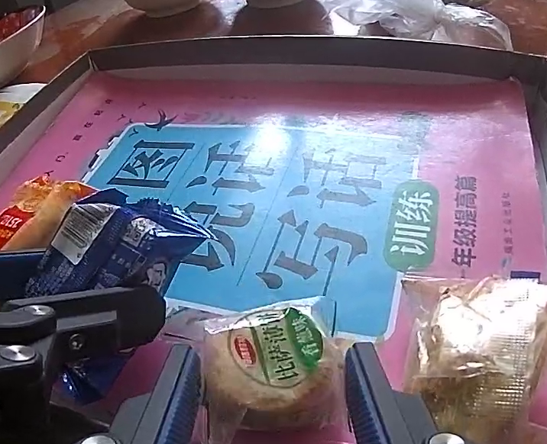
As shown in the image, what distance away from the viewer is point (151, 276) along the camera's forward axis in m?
0.143

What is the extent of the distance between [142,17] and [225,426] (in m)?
0.475

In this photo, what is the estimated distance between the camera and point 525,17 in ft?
1.197

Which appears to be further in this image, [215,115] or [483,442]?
[215,115]

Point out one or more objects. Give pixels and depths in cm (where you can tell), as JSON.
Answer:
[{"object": "green label", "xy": [273, 374], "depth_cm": 11.8}, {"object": "clear-wrapped flaky pastry", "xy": [487, 343]}]

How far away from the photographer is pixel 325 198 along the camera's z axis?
0.661 ft

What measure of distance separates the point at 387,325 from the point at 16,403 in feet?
0.387

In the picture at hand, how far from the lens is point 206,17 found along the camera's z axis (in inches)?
17.20

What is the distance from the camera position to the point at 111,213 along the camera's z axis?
6.07 inches

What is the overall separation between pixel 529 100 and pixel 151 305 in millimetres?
209

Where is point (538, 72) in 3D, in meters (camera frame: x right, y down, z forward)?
(0.142, -0.082, 0.214)

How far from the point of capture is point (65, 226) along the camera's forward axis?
16.1 cm

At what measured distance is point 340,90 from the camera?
0.261 meters

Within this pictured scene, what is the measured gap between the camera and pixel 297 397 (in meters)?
0.113

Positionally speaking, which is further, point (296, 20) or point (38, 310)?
point (296, 20)

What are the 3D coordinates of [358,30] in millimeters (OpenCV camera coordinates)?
(70, -158, 361)
